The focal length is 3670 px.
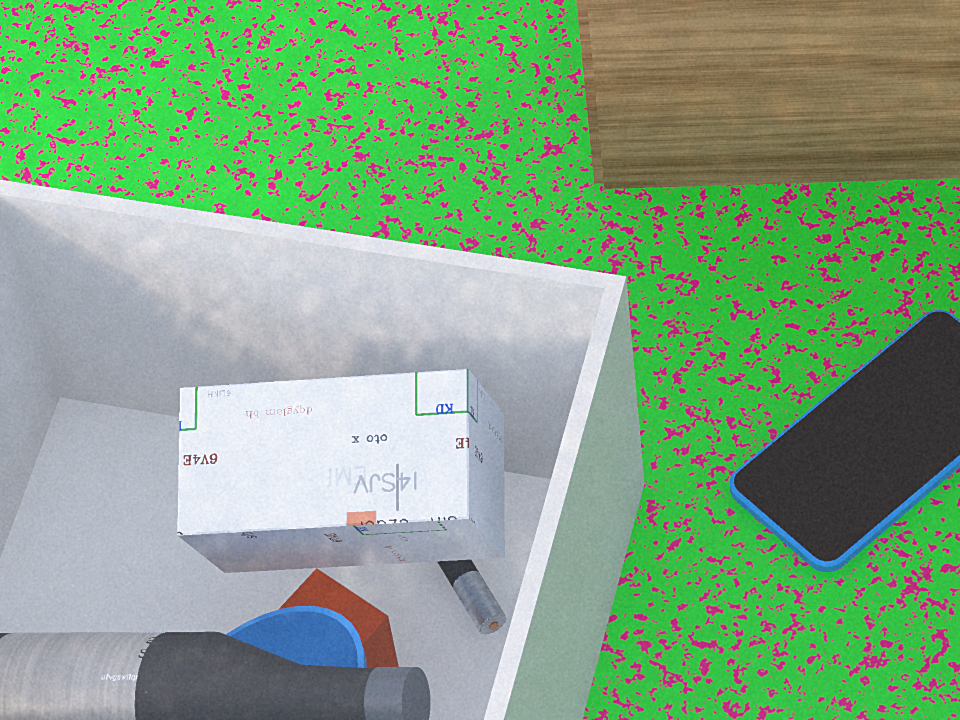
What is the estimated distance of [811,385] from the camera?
177.0 centimetres

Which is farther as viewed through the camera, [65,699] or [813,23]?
[813,23]

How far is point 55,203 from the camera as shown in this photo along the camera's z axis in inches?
65.21

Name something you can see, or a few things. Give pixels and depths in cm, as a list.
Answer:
- box (342, 471): 159.7 cm

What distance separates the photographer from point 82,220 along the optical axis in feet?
5.45

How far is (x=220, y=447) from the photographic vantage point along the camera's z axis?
161.3cm

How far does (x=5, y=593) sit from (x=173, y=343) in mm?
143

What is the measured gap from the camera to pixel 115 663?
5.089ft

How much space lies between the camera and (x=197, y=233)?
164.8 cm

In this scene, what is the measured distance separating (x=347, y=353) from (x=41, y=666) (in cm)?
22.9

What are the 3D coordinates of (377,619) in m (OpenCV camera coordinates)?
(-0.046, 0.117, 1.649)

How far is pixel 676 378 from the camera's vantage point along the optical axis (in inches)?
70.03

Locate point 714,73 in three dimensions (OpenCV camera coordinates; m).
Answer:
(0.113, -0.138, 1.768)

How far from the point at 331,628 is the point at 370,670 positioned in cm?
8.2

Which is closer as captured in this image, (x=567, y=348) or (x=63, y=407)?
(x=567, y=348)

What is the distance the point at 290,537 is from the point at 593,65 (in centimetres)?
30.2

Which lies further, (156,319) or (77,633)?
(156,319)

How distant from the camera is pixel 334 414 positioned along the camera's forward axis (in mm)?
1605
